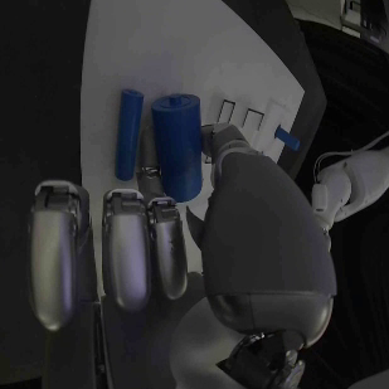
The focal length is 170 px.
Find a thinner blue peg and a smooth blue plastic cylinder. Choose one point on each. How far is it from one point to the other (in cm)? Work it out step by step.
Thinner blue peg: at (130, 132), depth ≈ 10.6 cm
Smooth blue plastic cylinder: at (175, 143), depth ≈ 11.0 cm
Offset in the image plane ≈ 3.0 cm
Depth offset = 11.0 - 10.6 = 0.4 cm
Straight-line distance = √(offset in the image plane² + depth offset²) = √(3.0² + 0.4²) = 3.0 cm
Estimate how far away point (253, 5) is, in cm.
13.4
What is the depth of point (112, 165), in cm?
11.9
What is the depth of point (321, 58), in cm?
94.1
